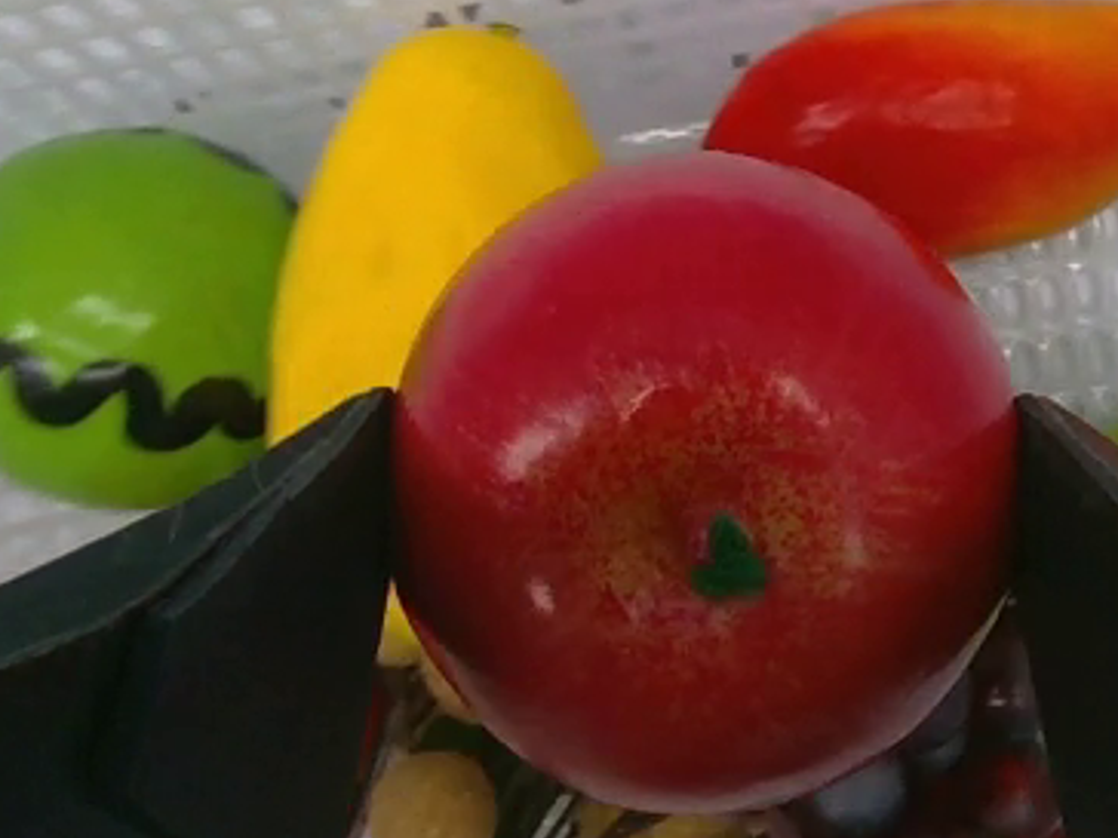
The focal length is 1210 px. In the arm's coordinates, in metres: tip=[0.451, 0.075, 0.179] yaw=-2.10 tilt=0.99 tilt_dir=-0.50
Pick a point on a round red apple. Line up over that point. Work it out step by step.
Round red apple: pixel (707, 419)
Where the gripper would land: (704, 428)
Error right in the picture ~ 0.002 m
Error up in the picture ~ 0.001 m
Picture right, in the arm's axes = (cos(yaw), sin(yaw)) = (cos(-2.10), sin(-2.10)) = (-0.505, -0.863)
Picture up, in the arm's axes = (-sin(yaw), cos(yaw)) = (0.863, -0.505)
Move = error right * picture right + error up * picture up = 0.002 * (-0.505, -0.863) + 0.001 * (0.863, -0.505) = (0.000, -0.002) m
Goal = tip + move = (0.451, 0.075) + (0.000, -0.002) = (0.451, 0.073) m
Length of the move = sqrt(0.000**2 + (-0.002)**2) = 0.002 m
Lined up before moving (within 0.02 m)? 0.002 < 0.02, so yes
